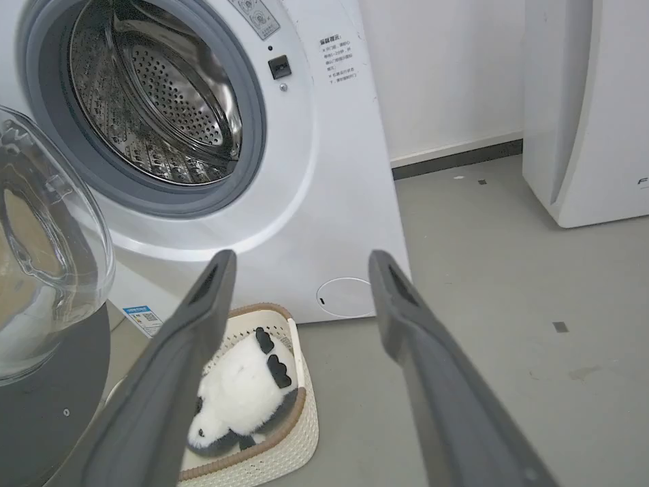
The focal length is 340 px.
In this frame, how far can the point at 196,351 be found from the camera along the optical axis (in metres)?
0.077

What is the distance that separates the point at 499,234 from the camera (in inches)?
29.70

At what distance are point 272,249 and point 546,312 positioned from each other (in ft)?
1.555

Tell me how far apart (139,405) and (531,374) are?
1.963 feet

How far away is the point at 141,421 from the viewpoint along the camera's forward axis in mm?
58

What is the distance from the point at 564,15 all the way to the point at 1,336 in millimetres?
788

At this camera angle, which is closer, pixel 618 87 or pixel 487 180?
pixel 618 87

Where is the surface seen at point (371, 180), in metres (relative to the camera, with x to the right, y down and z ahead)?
(0.062, -0.084, 0.453)

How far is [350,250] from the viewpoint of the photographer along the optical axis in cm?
53.7

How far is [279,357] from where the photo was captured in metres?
0.525

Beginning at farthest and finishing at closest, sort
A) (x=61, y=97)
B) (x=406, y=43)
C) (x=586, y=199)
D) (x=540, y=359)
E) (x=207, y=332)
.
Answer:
(x=406, y=43) → (x=586, y=199) → (x=540, y=359) → (x=61, y=97) → (x=207, y=332)

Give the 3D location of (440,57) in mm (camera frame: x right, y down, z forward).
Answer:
(276, -443, 808)

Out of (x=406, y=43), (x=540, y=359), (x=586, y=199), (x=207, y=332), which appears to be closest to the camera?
(x=207, y=332)

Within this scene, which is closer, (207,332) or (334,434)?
(207,332)

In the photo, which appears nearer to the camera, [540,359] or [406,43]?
[540,359]

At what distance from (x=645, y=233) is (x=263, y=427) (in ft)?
2.511

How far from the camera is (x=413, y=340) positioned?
0.080m

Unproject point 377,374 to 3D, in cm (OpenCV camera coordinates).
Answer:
(9.1, 22.8, 58.7)

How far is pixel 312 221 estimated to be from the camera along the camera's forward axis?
1.648 ft

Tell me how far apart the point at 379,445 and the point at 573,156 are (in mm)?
580

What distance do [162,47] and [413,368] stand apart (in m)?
0.865

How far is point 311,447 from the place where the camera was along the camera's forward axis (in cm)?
48.7

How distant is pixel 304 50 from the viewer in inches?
14.16
